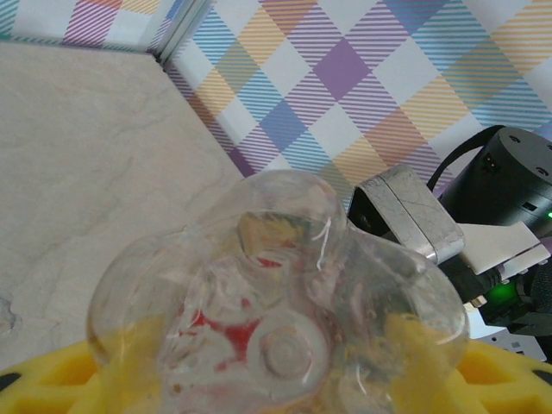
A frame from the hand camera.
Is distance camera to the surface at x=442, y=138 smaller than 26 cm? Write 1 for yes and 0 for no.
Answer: 0
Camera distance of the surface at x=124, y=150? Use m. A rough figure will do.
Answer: About 0.58 m.
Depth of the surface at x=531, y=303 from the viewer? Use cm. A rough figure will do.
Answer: About 22 cm.
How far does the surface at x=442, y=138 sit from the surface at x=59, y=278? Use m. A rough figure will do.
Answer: About 0.66 m.
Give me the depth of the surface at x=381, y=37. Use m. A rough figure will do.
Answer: About 0.63 m.
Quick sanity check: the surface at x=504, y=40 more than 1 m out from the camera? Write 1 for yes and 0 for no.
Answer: 0
